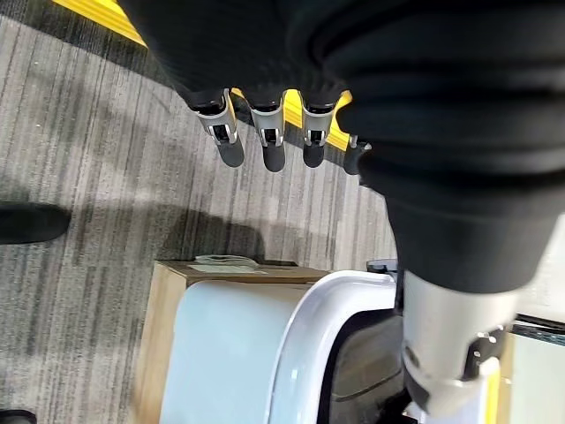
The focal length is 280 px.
Operator: How far off is the surface at column 20, row 158 from the surface at column 49, row 197 (centimetres)? No need to be exact.
Robot: roughly 7 centimetres
Operator: how far apart the surface at column 357, row 290 and the surface at column 411, row 225
Answer in centimetres. No need to be exact.
Robot: roughly 13 centimetres
Operator: Check which of the surface at column 49, row 197 and the surface at column 357, row 290 is farther from the camera.
Robot: the surface at column 49, row 197
Operator: What's the depth of the surface at column 411, row 225 in this frame (centimetres)? No need to be exact.
Robot: roughly 6 centimetres
Operator: the surface at column 267, row 290 further than 50 centimetres from cam
Return a boolean.
Robot: false
Operator: Estimate the camera's range to the surface at column 20, row 158. Answer in centimetres. No need to be exact.
Robot: roughly 43 centimetres
Operator: Find the depth of the surface at column 136, row 104. Answer in centimetres. No need to be exact.
Robot: roughly 53 centimetres
Operator: The surface at column 146, row 22 and the surface at column 267, row 290: distance (centimetres)? No need to be exact.
Robot: roughly 27 centimetres
